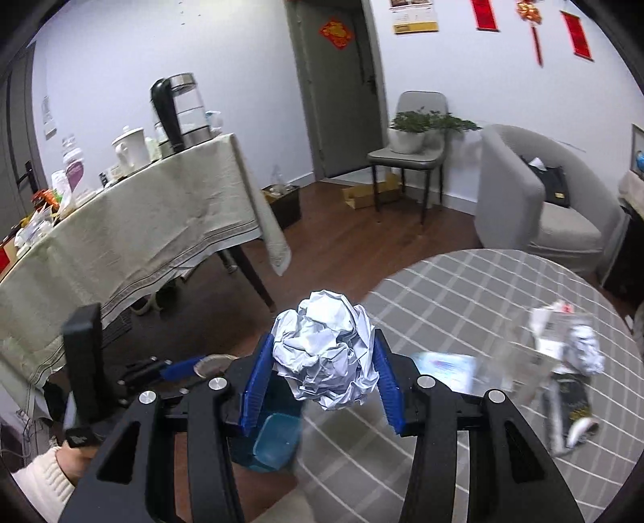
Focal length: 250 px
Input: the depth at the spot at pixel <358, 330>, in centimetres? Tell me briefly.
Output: Relative to the camera, the spot at pixel <358, 330> sits at a depth of 10.7 centimetres.
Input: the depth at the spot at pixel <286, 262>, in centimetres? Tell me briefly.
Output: Relative to the camera, the spot at pixel <286, 262> sits at a depth of 73.2 centimetres.
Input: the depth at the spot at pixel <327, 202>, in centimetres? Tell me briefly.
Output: Relative to the camera, the spot at pixel <327, 202> sits at a depth of 193.2 centimetres.
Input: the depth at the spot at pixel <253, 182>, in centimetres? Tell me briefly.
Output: Relative to the camera, the spot at pixel <253, 182> sits at a depth of 60.1 centimetres.
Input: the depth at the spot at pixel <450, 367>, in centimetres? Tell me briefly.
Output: Relative to the camera, the spot at pixel <450, 367> sits at a depth of 18.3 centimetres.
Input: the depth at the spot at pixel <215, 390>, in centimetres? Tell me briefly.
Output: Relative to the camera, the spot at pixel <215, 390> sits at a depth of 7.1 centimetres.
